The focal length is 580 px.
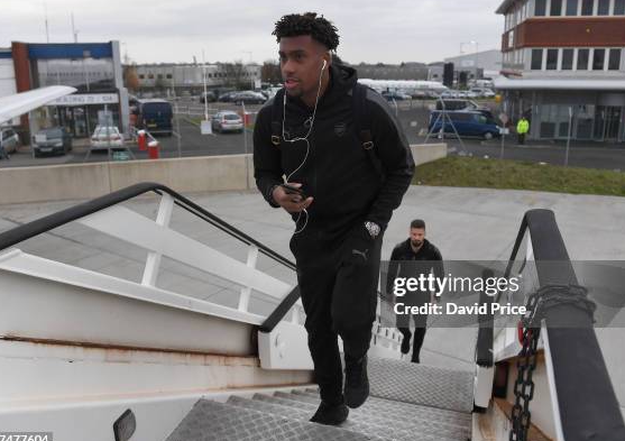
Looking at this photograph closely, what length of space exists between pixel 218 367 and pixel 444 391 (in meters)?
2.08

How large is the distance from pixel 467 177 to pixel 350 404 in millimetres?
14057

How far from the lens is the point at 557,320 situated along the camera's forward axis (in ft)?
5.08

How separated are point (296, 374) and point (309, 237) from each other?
2036 millimetres

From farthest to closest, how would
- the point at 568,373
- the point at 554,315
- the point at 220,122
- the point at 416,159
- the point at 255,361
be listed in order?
the point at 220,122 → the point at 416,159 → the point at 255,361 → the point at 554,315 → the point at 568,373

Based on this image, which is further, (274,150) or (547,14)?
(547,14)

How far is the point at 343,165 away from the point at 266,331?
156cm

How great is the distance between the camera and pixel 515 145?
1084 inches

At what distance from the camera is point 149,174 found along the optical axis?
14038 millimetres

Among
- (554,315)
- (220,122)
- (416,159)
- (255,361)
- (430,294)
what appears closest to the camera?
(554,315)

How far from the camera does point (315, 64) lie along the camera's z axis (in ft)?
8.43

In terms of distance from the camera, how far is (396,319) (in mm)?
6614

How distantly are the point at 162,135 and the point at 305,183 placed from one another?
2798 centimetres

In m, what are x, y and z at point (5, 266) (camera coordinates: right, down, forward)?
(-1.11, 0.17, 2.10)

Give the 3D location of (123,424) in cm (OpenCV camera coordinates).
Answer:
(-80, 87, 247)

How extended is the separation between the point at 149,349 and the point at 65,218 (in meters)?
0.80

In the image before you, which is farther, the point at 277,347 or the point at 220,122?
the point at 220,122

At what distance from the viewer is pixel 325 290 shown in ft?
9.18

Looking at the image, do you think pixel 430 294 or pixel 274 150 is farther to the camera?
pixel 430 294

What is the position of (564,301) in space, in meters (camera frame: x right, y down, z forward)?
(0.72, 0.23, 1.64)

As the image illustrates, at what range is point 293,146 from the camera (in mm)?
2663

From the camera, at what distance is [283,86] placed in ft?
8.93

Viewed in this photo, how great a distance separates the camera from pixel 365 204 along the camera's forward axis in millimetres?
2723
